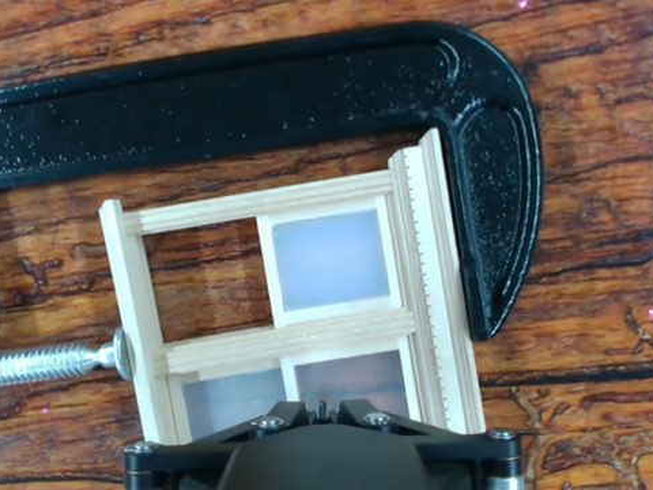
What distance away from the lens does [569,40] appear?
0.276m

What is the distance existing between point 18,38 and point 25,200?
0.242 feet

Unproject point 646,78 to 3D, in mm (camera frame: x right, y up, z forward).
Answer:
(143, 74, 276)

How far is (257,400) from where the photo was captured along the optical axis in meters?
0.285

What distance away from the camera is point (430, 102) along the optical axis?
10.35 inches

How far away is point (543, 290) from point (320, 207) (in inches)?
4.33

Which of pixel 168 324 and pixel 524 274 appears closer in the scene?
pixel 524 274

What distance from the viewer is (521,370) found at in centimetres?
28.6

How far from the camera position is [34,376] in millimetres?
273

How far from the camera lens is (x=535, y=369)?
28.6cm

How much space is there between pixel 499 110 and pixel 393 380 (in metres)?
0.129

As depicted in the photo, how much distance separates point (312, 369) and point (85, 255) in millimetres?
119

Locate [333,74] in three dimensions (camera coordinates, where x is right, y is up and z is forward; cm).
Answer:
(0.3, 7.4, 26.6)

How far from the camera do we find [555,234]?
281 millimetres

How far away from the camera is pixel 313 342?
10.82 inches

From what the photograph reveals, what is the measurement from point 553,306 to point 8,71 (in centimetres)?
27.3

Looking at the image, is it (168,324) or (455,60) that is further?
(168,324)

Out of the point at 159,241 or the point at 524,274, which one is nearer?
the point at 524,274

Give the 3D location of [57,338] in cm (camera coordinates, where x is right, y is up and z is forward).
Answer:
(-12.7, -4.4, 29.1)

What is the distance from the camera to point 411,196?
262 mm

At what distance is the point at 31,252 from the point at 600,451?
0.282 metres
